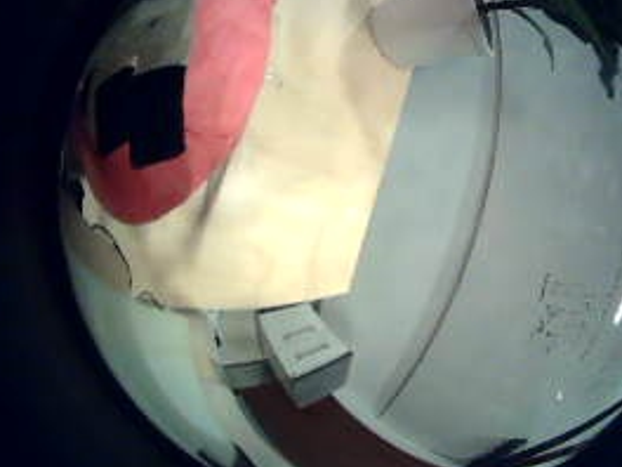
Between point <340, 156> and point <413, 126>, the one more in the foreground is point <340, 156>.
The depth of point <312, 218> is 0.31m.
The range from the camera to point <429, 170> is 0.61m.
